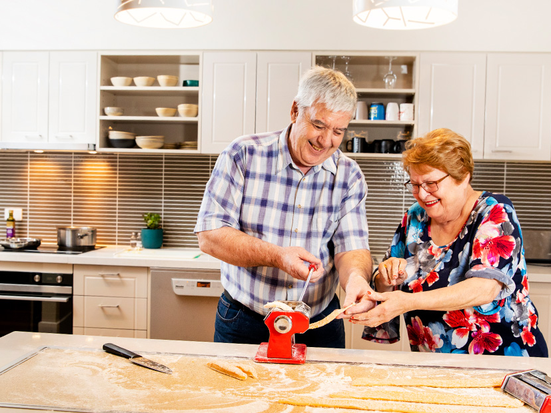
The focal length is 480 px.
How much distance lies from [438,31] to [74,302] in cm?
305

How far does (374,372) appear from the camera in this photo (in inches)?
49.6

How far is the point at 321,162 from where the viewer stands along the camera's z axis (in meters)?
1.74

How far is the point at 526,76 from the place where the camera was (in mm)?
3220

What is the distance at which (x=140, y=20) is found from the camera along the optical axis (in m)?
1.74

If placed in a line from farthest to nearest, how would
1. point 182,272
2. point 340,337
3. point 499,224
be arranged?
point 182,272 > point 340,337 > point 499,224

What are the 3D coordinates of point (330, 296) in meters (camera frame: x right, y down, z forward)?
(0.21, 0.34, 1.82)

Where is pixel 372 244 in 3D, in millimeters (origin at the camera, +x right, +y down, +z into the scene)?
(751, 296, 3701)

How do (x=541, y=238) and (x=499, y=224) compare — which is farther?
(x=541, y=238)

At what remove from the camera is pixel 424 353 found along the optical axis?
144cm

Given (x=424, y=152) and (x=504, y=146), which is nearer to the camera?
(x=424, y=152)

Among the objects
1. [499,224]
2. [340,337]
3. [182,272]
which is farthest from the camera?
[182,272]

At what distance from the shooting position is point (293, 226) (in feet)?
5.73

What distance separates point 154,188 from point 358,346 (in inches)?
76.2

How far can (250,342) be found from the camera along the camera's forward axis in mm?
1727

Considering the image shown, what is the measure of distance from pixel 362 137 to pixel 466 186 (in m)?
1.76

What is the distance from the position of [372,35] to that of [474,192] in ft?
6.31

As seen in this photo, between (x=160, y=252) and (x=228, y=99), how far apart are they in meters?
1.21

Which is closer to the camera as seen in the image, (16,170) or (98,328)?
(98,328)

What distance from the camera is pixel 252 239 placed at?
1.58 m

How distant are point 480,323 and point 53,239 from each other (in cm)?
336

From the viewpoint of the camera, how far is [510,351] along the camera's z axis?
1518 millimetres

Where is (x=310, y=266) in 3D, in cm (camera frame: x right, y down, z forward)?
(11, 19, 150)
